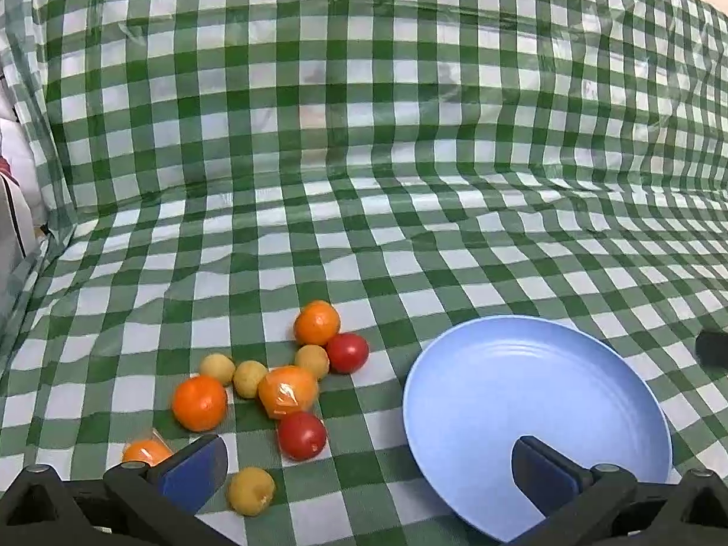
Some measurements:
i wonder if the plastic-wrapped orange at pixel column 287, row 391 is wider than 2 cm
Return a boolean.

True

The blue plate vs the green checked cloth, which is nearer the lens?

blue plate

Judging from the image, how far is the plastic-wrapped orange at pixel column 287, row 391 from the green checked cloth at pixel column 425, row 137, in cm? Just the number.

42.7

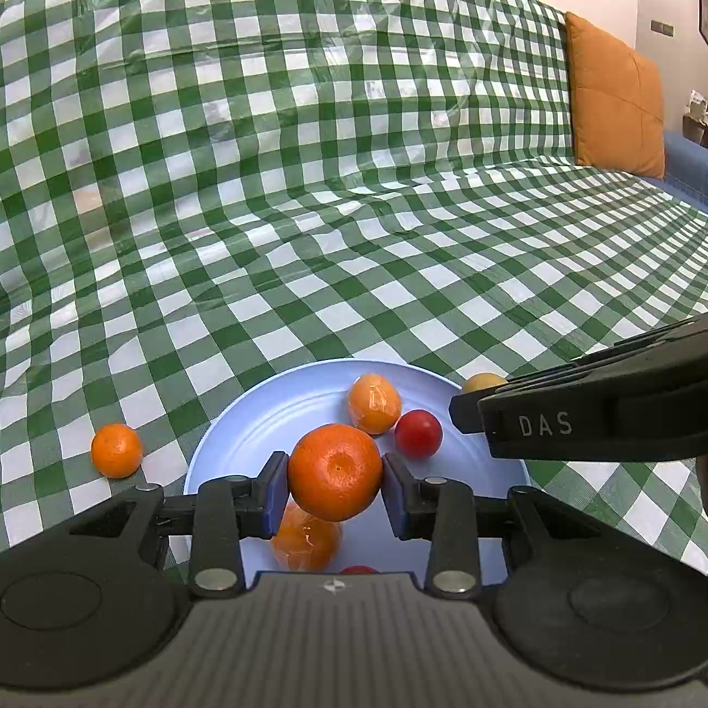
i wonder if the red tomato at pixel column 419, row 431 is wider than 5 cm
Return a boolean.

False

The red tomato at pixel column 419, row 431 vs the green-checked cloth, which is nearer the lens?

red tomato

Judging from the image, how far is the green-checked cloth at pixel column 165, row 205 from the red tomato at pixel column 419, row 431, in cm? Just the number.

41.4

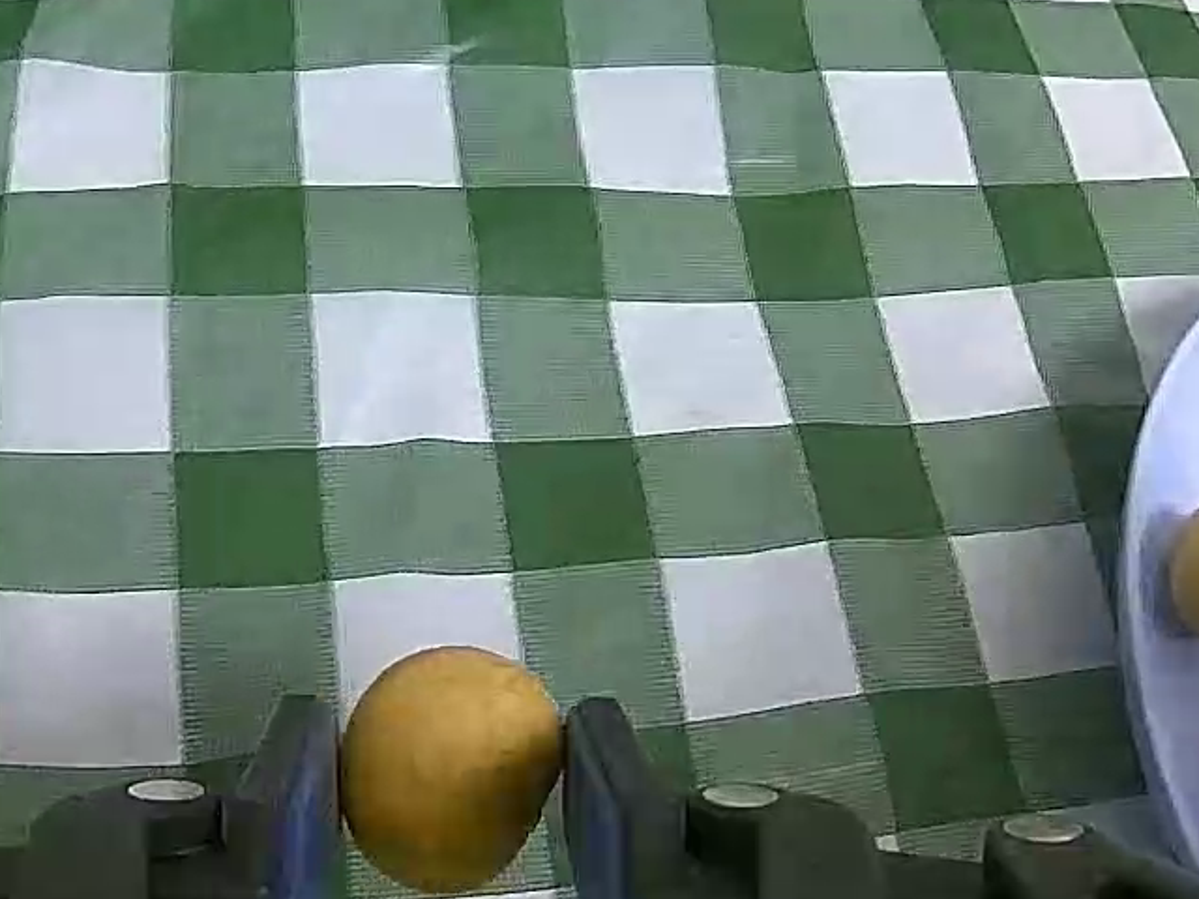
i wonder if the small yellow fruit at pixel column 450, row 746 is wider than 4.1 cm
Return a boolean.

False

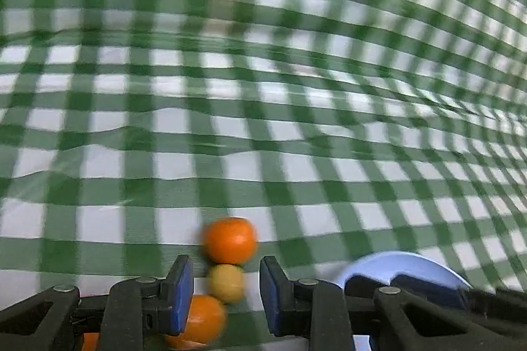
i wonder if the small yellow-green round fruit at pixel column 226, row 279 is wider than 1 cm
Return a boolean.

True

